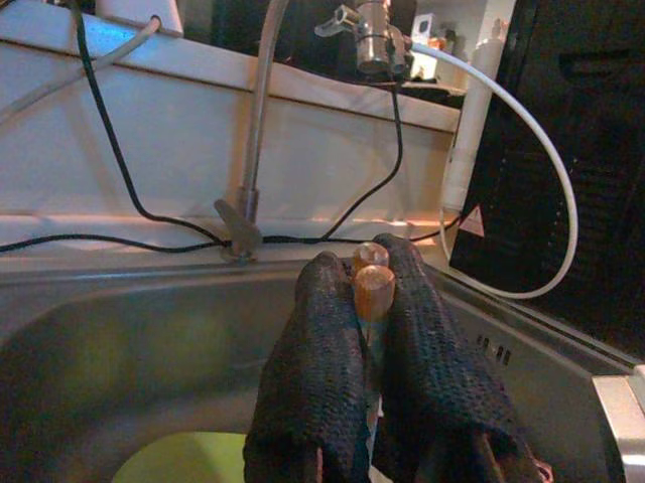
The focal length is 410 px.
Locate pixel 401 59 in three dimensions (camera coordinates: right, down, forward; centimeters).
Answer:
(5.6, -13.6, 29.5)

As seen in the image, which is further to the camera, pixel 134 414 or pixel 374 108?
pixel 374 108

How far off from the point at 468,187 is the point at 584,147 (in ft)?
0.537

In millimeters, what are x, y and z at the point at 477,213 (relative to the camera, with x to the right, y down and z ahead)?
(213, -44, 569)

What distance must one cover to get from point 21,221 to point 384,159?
1.559 feet

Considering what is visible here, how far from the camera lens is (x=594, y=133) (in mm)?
440

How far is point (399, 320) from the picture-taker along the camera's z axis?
0.070 meters

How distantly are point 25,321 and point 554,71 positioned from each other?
0.591 metres

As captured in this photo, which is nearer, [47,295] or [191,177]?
[47,295]

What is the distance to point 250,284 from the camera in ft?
1.531

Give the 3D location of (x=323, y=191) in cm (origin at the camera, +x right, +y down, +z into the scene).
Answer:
(-0.4, -7.8, 59.3)

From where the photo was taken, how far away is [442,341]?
63 mm

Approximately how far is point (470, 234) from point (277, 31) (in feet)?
1.205

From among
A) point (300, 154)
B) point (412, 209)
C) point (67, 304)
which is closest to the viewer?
point (67, 304)

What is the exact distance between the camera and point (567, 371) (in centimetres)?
41.2

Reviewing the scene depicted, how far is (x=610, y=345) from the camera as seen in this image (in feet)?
1.477

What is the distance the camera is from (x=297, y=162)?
554 mm

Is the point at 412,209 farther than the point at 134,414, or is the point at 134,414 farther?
the point at 412,209

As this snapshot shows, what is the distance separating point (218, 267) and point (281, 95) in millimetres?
218

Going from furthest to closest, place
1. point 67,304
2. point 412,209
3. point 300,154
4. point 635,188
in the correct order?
point 412,209, point 300,154, point 635,188, point 67,304

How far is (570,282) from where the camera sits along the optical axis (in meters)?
0.473

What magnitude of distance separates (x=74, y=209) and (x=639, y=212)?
592mm

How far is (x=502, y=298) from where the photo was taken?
53.9cm
